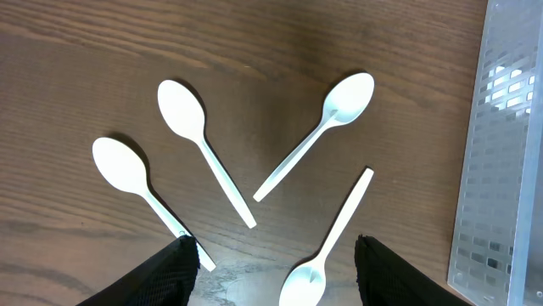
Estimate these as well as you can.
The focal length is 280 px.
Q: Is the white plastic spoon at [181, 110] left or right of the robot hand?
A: left
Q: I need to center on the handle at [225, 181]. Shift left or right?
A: left
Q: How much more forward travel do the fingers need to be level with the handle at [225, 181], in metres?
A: 0.165
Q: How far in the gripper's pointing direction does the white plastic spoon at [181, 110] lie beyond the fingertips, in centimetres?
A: 19.4
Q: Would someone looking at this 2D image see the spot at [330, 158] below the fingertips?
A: no
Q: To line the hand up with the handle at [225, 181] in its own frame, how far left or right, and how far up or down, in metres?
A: 0.048 to the left; 0.075 down
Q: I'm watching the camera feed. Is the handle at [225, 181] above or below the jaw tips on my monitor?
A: above
